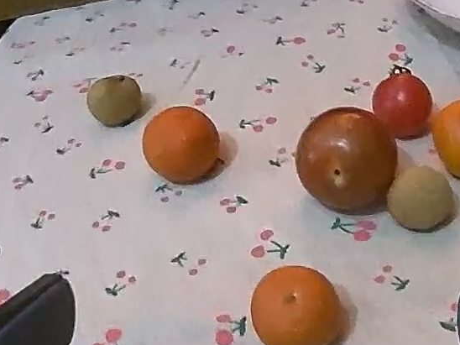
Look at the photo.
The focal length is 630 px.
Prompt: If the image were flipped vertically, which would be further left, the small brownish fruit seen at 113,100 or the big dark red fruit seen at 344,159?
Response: the small brownish fruit

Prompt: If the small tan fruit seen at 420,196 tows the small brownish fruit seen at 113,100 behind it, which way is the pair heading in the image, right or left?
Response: right

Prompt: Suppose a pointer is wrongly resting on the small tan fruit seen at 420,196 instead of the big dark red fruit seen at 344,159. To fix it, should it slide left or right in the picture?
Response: left

